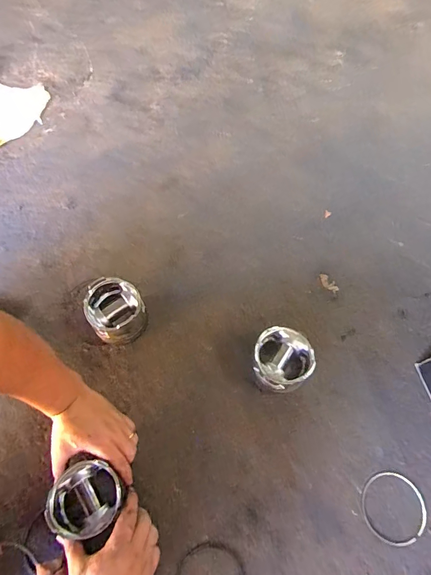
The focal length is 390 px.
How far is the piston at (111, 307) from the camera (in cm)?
66.6
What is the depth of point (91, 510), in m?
0.503
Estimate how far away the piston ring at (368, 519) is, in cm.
59.4
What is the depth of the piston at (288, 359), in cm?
64.4
